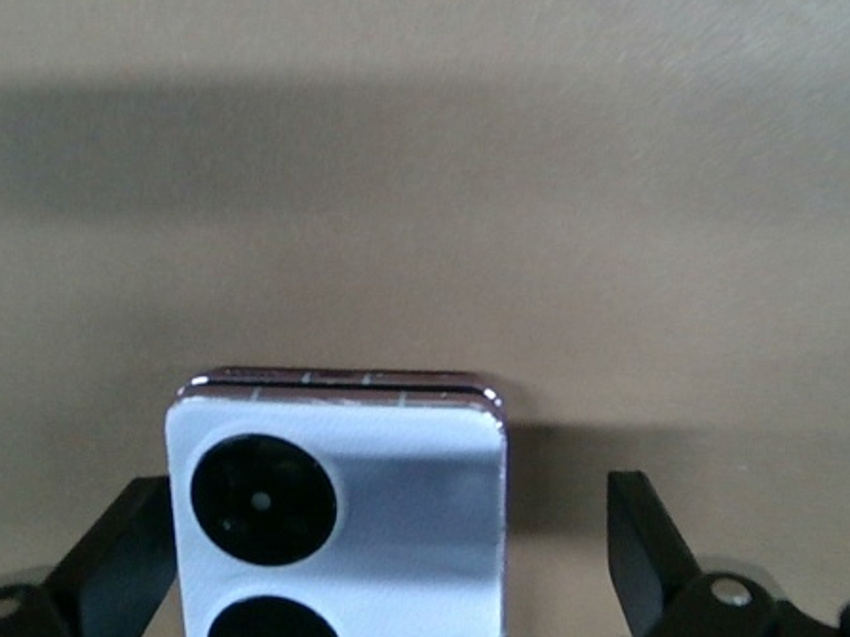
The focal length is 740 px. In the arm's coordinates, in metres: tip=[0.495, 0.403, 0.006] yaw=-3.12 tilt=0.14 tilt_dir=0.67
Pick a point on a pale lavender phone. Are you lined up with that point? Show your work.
Pale lavender phone: pixel (343, 523)
Where the gripper would land: (391, 487)
Error right in the image ≈ -0.007 m
Error up in the image ≈ 0.000 m
Image right, in the arm's axes = (cos(yaw), sin(yaw)) = (cos(-3.12), sin(-3.12)) = (-1.000, -0.022)
Image up, in the arm's axes = (-sin(yaw), cos(yaw)) = (0.022, -1.000)
Move = error right * image right + error up * image up = -0.007 * (-1.000, -0.022) + 0.000 * (0.022, -1.000) = (0.007, 0.000) m
Goal = tip + move = (0.495, 0.403) + (0.007, 0.000) = (0.502, 0.403) m
Distance to move = sqrt(0.007^2 + 0.000^2) = 0.007 m
Lined up (within 0.02 m)? 0.007 < 0.02, so yes
